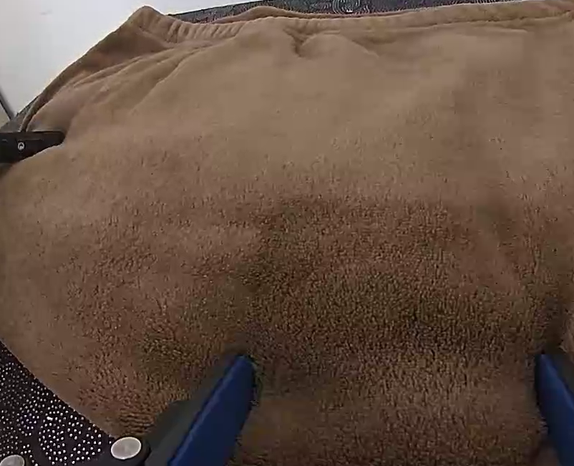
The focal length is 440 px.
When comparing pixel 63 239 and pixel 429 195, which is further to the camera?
pixel 63 239

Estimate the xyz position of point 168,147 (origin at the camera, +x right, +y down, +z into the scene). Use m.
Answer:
(-0.044, -0.030, 0.155)

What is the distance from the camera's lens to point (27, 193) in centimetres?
18.0

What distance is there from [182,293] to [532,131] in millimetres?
113

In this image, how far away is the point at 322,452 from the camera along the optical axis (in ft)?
0.30

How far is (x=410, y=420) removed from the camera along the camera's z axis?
0.09m

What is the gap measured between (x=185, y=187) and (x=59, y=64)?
74.4 centimetres

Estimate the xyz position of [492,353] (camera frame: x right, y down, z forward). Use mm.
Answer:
(45, 28, 88)

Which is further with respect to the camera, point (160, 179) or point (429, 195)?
point (160, 179)

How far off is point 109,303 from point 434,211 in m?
0.10

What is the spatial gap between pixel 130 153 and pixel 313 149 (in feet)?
0.25

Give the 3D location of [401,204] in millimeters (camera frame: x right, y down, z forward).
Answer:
(29, -7, 111)

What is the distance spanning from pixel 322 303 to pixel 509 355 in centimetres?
4.6

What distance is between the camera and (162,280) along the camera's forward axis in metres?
0.12

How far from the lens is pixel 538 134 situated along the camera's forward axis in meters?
0.11

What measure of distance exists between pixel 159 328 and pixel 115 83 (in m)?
0.15

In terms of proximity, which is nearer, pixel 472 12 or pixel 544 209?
pixel 544 209

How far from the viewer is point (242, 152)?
14.3cm

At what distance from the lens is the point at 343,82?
0.519 feet

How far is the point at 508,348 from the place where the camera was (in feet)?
0.29

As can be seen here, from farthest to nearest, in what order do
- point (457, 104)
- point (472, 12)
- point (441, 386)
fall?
point (472, 12) → point (457, 104) → point (441, 386)

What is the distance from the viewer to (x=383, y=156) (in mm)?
124

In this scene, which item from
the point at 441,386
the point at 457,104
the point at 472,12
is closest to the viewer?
the point at 441,386
